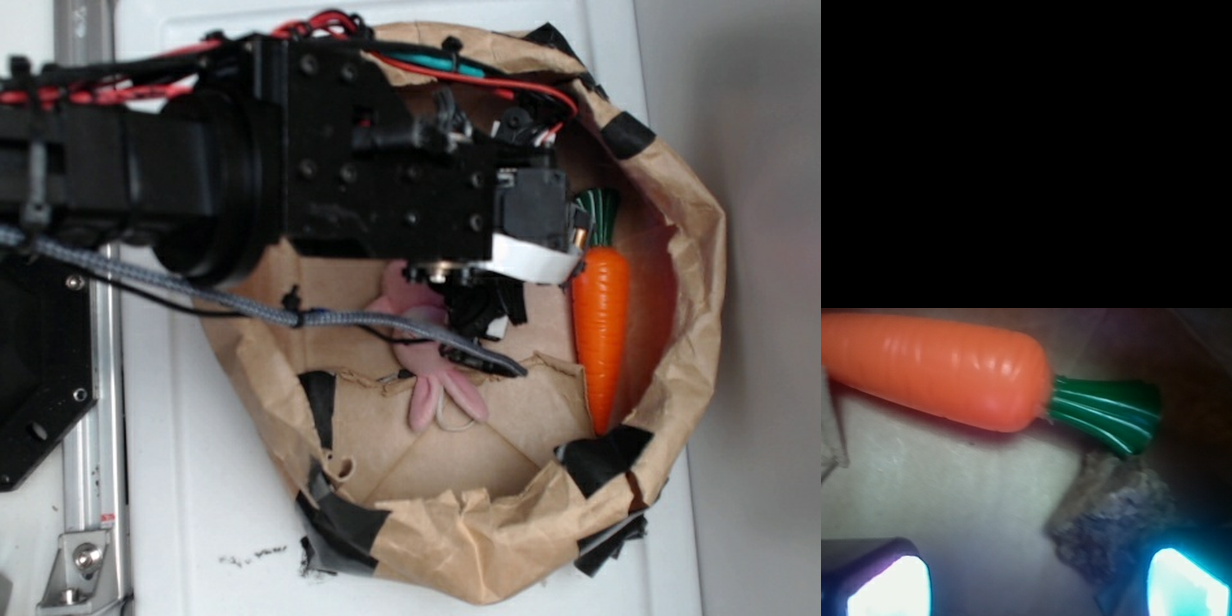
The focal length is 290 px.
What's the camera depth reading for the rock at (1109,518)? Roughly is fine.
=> About 3 in
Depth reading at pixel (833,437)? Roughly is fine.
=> About 3 in
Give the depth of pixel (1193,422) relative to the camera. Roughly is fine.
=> About 4 in
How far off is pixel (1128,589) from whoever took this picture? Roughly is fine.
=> About 4 in
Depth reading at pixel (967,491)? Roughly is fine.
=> About 4 in
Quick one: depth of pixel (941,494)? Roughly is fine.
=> About 3 in
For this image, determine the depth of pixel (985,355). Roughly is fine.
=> About 3 in
